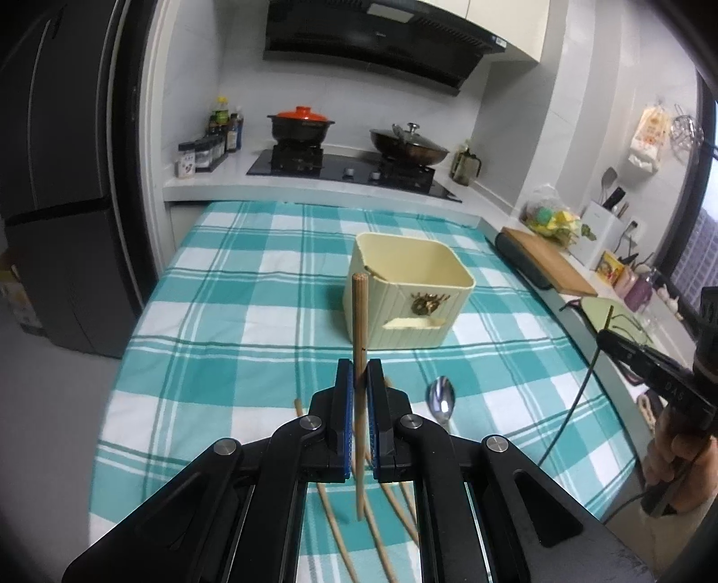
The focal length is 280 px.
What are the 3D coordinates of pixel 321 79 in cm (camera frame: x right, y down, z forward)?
(-15.4, -95.9, 94.0)

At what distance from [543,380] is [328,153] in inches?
47.45

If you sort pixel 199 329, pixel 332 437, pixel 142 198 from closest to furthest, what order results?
pixel 332 437 < pixel 199 329 < pixel 142 198

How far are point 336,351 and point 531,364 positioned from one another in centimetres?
36.0

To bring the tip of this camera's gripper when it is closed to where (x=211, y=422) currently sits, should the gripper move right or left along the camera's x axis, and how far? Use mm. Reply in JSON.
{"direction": "left", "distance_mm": 165}

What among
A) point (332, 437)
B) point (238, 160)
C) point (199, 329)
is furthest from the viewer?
point (238, 160)

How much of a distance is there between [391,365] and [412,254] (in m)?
0.18

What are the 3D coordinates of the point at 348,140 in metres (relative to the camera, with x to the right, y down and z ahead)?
(-0.036, -0.740, 1.162)

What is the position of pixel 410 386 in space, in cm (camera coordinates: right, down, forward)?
(7.4, 12.2, 36.1)

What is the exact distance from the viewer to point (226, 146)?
3.079 feet

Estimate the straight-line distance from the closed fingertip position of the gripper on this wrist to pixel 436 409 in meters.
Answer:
0.25

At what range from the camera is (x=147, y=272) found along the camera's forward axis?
705 mm

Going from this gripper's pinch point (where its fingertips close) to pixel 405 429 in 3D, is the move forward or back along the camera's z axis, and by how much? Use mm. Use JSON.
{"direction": "back", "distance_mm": 54}

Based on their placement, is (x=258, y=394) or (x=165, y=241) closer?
(x=258, y=394)

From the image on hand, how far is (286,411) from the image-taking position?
29.8 centimetres

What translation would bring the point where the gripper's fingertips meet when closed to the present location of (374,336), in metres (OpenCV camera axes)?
(0.024, 0.019, 0.249)

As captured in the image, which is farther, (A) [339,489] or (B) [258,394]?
(B) [258,394]

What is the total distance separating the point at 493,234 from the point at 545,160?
0.47 m

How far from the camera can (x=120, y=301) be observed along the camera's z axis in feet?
2.43

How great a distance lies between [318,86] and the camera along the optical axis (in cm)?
96.0

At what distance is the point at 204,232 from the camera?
21.87 inches

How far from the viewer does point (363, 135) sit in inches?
45.44

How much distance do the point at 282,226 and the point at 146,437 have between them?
536 mm

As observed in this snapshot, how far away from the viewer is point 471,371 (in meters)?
0.40

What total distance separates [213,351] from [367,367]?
29.5 centimetres

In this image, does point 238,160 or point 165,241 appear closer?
point 165,241

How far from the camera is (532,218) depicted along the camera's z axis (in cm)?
91.0
